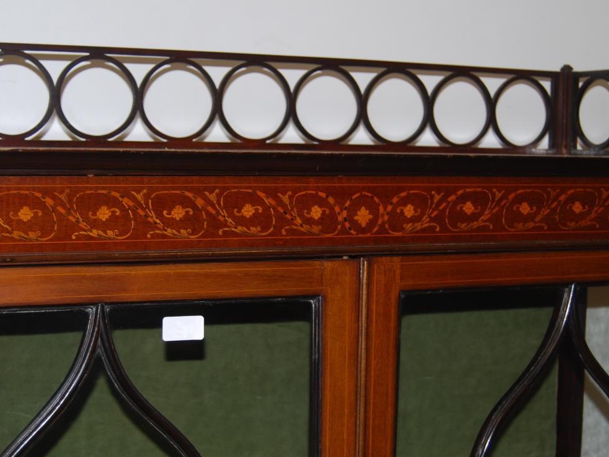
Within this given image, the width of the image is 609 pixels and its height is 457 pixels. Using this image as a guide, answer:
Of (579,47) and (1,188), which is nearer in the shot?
(1,188)

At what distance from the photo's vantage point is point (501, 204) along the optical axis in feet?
2.66

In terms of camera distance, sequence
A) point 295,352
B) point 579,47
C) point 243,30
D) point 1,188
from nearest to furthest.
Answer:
point 1,188
point 295,352
point 243,30
point 579,47

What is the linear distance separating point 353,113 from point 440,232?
1.09ft

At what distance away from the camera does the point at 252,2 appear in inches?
40.3

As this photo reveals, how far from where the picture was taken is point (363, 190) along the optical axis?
29.8 inches

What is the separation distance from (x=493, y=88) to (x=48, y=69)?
0.57 meters

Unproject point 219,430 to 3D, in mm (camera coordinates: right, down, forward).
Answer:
(-83, 196, 841)

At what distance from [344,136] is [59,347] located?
0.48m

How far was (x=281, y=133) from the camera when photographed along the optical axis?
1.03 metres

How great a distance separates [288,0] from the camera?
1041mm

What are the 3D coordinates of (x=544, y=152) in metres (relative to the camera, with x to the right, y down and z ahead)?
(0.32, -0.10, 1.16)

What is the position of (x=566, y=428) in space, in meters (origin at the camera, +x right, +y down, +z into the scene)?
(0.31, 0.24, 1.02)

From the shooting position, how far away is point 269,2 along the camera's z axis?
3.38 feet

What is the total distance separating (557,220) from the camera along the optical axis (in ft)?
2.75

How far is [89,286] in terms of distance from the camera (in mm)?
688

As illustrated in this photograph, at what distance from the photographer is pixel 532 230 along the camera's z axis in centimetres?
83

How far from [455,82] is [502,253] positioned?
15.1 inches

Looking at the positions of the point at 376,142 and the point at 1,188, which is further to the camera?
the point at 376,142

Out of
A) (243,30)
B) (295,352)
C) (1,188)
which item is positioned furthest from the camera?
(243,30)

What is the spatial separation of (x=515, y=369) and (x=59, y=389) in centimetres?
45

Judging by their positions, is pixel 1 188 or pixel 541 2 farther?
pixel 541 2

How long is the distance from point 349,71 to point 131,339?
48 centimetres
